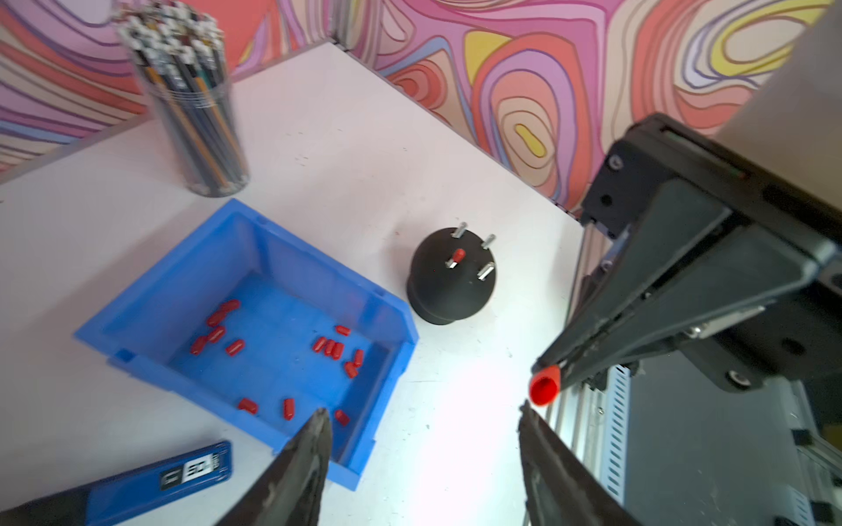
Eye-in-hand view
> What's the physical length of the blue bin? Tell me briefly.
242 millimetres or so.
> Report the depth value at the blue bin. Tell me briefly.
342 millimetres, roughly.
